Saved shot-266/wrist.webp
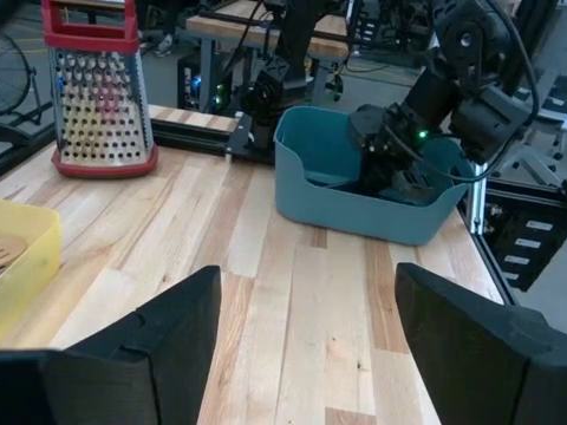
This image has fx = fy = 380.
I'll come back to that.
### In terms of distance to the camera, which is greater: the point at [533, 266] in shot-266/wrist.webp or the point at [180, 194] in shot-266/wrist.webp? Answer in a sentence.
Of the point at [533, 266] in shot-266/wrist.webp and the point at [180, 194] in shot-266/wrist.webp, the one sitting further away is the point at [533, 266] in shot-266/wrist.webp.

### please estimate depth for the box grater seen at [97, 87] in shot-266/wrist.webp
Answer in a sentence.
From the lens, the box grater seen at [97, 87] in shot-266/wrist.webp is about 532 millimetres away.

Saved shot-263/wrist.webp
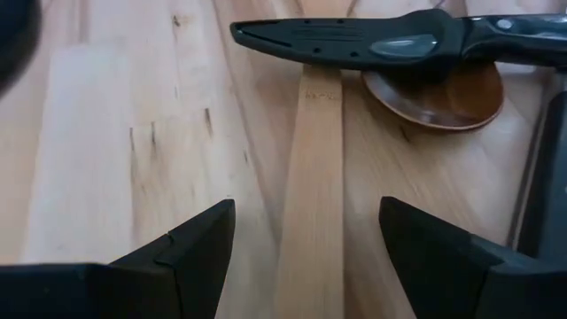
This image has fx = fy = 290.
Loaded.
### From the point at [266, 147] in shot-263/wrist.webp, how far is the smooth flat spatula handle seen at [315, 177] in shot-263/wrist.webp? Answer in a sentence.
Measured in 3D, the distance from the point at [266, 147] in shot-263/wrist.webp to the smooth flat spatula handle seen at [315, 177] in shot-263/wrist.webp is 26 millimetres.

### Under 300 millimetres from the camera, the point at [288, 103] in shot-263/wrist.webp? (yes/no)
yes

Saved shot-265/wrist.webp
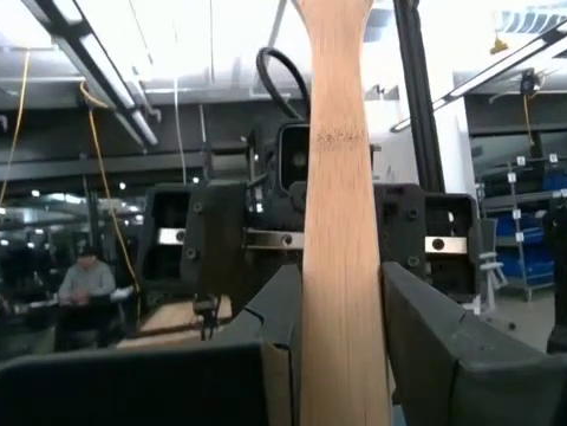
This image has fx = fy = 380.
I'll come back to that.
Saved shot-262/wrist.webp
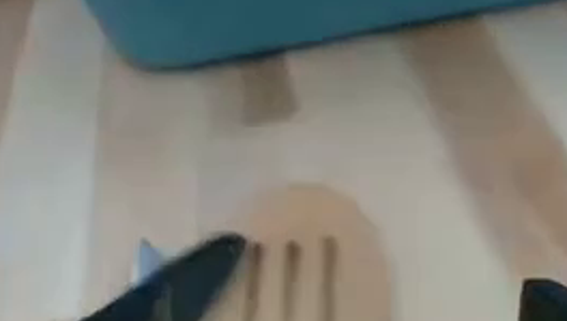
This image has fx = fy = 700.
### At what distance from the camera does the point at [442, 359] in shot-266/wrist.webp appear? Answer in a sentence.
The z-distance from the camera to the point at [442, 359] in shot-266/wrist.webp is 84 millimetres.

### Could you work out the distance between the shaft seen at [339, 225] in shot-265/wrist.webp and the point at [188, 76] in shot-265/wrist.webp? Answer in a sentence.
The actual distance between the shaft seen at [339, 225] in shot-265/wrist.webp and the point at [188, 76] in shot-265/wrist.webp is close to 4596 millimetres.

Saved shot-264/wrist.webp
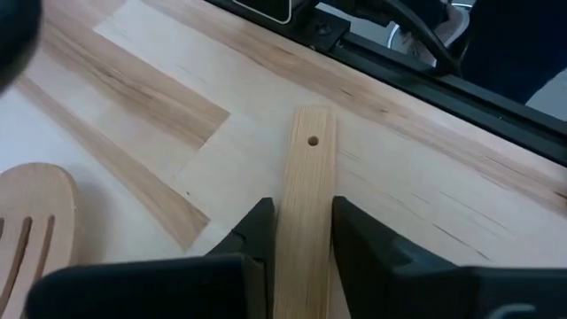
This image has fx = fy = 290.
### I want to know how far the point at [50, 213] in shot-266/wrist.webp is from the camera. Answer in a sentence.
The range from the camera to the point at [50, 213] in shot-266/wrist.webp is 404 millimetres.

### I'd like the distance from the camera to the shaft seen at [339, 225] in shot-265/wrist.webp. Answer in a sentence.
As far as I can tell, the shaft seen at [339, 225] in shot-265/wrist.webp is 115 millimetres from the camera.

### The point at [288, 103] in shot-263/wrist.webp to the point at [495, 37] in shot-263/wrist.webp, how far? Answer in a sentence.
The estimated distance from the point at [495, 37] in shot-263/wrist.webp to the point at [288, 103] in shot-263/wrist.webp is 91 millimetres.

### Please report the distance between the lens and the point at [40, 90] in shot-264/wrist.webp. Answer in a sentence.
Along the camera's viewing axis, the point at [40, 90] in shot-264/wrist.webp is 140 millimetres out.

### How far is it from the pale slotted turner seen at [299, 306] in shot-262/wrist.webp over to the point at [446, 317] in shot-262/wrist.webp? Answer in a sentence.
The straight-line distance between the pale slotted turner seen at [299, 306] in shot-262/wrist.webp and the point at [446, 317] in shot-262/wrist.webp is 46 millimetres.

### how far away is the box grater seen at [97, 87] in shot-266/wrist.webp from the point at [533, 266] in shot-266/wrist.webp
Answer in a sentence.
The distance separating the point at [533, 266] in shot-266/wrist.webp and the box grater seen at [97, 87] in shot-266/wrist.webp is roughly 846 millimetres.

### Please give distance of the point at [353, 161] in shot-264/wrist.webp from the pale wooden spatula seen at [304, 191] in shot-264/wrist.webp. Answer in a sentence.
Going straight from the point at [353, 161] in shot-264/wrist.webp to the pale wooden spatula seen at [304, 191] in shot-264/wrist.webp covers 24 millimetres.

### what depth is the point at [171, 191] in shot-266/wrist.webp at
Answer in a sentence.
The camera sees the point at [171, 191] in shot-266/wrist.webp at a depth of 595 millimetres.

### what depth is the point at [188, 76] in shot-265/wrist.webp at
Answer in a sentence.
From where the picture was taken, the point at [188, 76] in shot-265/wrist.webp is about 4328 millimetres away.

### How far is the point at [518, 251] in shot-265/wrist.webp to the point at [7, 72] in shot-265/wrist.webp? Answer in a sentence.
The distance from the point at [518, 251] in shot-265/wrist.webp to the point at [7, 72] in shot-265/wrist.webp is 5903 millimetres.

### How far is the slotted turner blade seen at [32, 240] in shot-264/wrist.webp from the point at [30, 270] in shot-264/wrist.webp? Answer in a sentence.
The estimated distance from the point at [30, 270] in shot-264/wrist.webp to the slotted turner blade seen at [32, 240] in shot-264/wrist.webp is 11 millimetres.

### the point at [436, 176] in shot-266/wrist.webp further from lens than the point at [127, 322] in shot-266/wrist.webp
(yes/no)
yes

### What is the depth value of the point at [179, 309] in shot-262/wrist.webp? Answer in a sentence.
The point at [179, 309] in shot-262/wrist.webp has a depth from the camera of 213 millimetres.

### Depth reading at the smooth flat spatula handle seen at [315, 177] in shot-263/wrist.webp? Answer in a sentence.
The distance between the lens and the smooth flat spatula handle seen at [315, 177] in shot-263/wrist.webp is 117 millimetres.

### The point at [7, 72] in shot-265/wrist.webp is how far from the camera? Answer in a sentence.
The depth of the point at [7, 72] in shot-265/wrist.webp is 4001 millimetres.

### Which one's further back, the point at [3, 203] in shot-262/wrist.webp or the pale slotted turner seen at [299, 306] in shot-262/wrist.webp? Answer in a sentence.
Comparing the pale slotted turner seen at [299, 306] in shot-262/wrist.webp and the point at [3, 203] in shot-262/wrist.webp, the more distant object is the point at [3, 203] in shot-262/wrist.webp.

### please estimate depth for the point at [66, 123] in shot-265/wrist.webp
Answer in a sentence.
As far as I can tell, the point at [66, 123] in shot-265/wrist.webp is 4635 millimetres from the camera.

